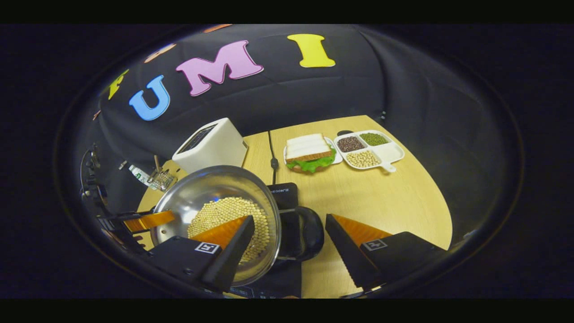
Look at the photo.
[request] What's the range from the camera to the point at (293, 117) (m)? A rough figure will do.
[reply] 0.63 m.
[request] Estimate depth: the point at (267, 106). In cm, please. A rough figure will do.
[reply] 57 cm.
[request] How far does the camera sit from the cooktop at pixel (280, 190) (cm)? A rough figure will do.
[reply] 23 cm.
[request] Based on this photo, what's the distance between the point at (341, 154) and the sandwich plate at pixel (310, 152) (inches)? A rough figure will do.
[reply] 3 in.
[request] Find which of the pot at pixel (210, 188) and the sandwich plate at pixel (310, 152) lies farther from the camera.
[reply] The sandwich plate.
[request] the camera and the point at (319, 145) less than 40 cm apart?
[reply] Yes.
